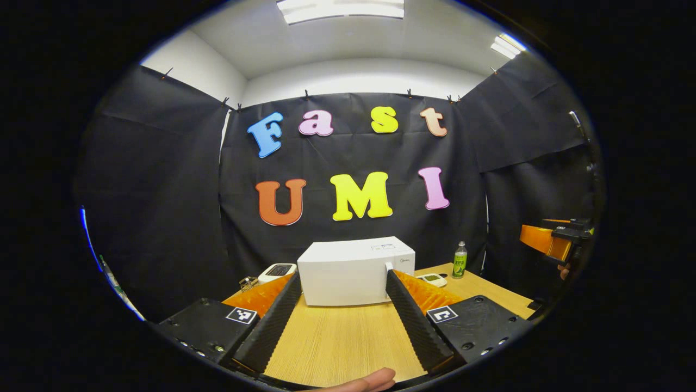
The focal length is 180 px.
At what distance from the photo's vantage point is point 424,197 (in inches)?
36.77

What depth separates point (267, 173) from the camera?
3.131 feet

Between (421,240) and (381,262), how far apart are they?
508 mm

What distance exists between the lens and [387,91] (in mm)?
1042

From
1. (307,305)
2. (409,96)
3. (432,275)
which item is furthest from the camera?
(409,96)

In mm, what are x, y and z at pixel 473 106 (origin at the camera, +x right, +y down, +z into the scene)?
(928, -752, 832)

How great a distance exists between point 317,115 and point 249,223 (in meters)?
0.876

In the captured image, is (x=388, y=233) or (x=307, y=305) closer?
(x=307, y=305)

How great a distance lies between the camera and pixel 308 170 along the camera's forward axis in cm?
97.9

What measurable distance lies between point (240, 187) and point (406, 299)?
1079mm

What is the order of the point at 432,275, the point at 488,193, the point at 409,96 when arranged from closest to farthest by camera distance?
the point at 432,275 → the point at 488,193 → the point at 409,96

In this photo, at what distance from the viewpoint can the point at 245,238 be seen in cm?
88.7

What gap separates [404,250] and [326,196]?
56.5 cm

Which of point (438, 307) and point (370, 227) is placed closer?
point (438, 307)

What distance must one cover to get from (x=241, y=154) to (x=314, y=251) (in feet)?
2.732

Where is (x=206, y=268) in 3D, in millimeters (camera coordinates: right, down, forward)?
(-787, 449, 665)

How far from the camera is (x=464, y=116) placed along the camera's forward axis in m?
0.966

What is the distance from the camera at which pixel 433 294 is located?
3.53 inches

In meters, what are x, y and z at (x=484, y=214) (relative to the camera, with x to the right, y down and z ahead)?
(0.929, 0.125, 0.895)

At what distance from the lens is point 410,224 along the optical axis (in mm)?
921

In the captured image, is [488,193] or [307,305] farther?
[488,193]

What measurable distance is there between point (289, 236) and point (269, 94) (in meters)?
1.593

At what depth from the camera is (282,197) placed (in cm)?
94.6
